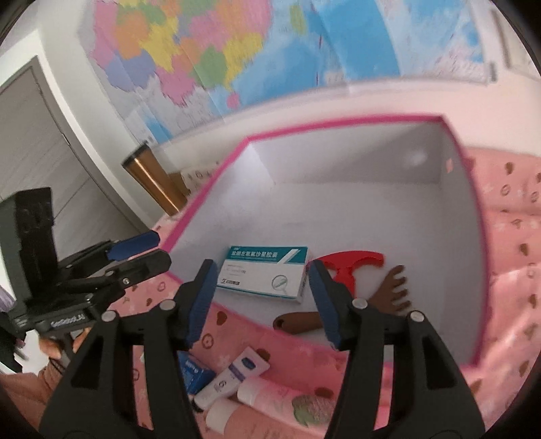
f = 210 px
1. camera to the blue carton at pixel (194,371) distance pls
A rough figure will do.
0.17 meters
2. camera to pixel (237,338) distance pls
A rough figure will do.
0.21 meters
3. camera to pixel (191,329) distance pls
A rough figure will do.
0.06 meters
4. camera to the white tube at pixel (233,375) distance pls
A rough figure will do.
0.16 meters
